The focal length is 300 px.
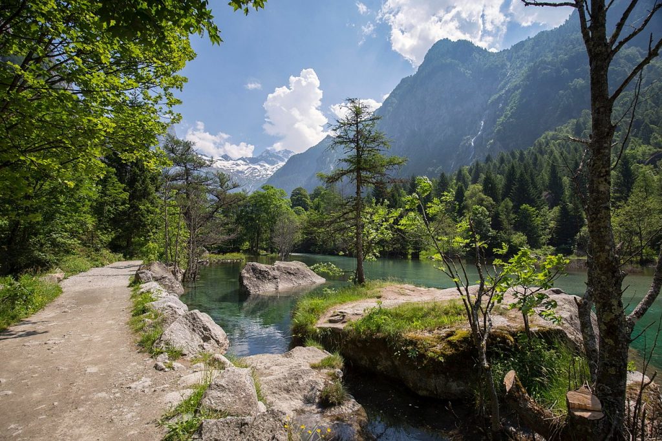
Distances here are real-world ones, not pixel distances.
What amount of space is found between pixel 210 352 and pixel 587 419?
7248mm

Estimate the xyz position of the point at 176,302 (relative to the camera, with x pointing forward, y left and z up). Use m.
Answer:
(10.89, 5.60, -2.97)

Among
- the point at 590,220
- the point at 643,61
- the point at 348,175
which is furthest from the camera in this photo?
the point at 348,175

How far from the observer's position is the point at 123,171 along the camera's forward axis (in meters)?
35.3

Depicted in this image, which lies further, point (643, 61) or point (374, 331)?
point (374, 331)

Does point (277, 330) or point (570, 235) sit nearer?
point (277, 330)

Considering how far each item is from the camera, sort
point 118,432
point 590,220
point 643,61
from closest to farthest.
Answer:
point 643,61, point 590,220, point 118,432

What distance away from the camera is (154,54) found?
288 inches

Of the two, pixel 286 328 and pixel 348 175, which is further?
pixel 348 175

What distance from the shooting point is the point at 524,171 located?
213ft

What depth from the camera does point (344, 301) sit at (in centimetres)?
1309

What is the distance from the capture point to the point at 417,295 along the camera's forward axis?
1330 centimetres

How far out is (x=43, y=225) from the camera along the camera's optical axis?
543 inches

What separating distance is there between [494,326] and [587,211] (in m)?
4.51

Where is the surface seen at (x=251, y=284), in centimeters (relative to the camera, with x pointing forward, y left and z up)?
(2122, 565, -451)

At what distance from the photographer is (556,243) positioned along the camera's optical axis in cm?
5278

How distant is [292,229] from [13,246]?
1199 inches

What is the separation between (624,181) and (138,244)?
7862 cm

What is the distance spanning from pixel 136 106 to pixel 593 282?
9383 mm

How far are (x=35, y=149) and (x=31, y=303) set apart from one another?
6197 mm

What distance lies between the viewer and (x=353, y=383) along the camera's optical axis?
25.2 ft

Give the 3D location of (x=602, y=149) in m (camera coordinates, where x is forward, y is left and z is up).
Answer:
(2.89, -2.62, 0.69)

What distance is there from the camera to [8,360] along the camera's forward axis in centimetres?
577
